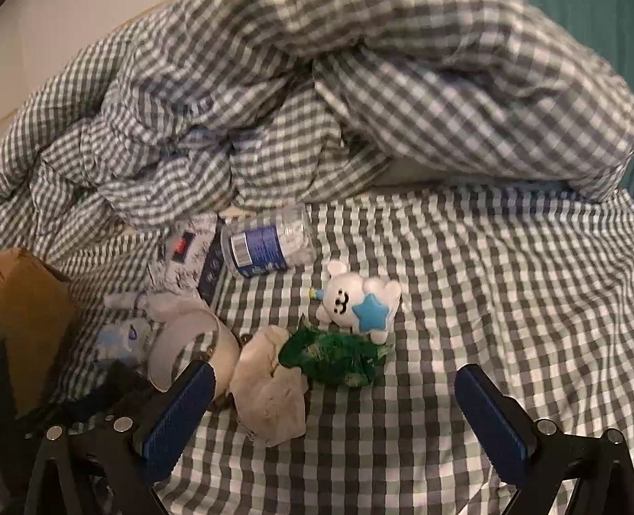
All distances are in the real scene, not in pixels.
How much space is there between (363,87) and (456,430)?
290 millimetres

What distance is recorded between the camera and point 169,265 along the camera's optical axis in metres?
0.258

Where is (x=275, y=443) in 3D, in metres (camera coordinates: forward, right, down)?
(0.169, -0.031, 0.128)

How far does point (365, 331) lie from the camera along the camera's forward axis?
212 mm

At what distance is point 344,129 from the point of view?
0.982 ft

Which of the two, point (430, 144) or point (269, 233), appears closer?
point (430, 144)

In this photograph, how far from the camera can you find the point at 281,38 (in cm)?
23.6

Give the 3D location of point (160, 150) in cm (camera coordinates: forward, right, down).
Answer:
(37.3, -23.9, -16.6)

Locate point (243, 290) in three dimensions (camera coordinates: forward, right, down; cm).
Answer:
(29.5, -7.7, 3.3)

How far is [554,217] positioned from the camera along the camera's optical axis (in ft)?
0.844

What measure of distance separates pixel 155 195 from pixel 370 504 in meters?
0.468

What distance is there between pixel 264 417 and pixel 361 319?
0.101 meters

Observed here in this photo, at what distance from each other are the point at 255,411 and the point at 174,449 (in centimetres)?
11.7

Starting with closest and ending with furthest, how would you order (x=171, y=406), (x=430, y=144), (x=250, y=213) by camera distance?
1. (x=171, y=406)
2. (x=430, y=144)
3. (x=250, y=213)

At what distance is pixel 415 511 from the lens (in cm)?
12.2

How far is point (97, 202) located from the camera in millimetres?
402

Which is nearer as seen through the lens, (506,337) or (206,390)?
(206,390)

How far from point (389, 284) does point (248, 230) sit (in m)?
0.145

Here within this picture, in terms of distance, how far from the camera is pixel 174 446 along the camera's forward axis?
0.067 m

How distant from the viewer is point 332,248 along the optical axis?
1.014 ft

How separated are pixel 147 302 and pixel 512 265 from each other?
0.376m

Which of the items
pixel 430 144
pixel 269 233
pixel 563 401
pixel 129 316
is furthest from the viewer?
pixel 129 316

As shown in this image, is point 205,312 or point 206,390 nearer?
point 206,390
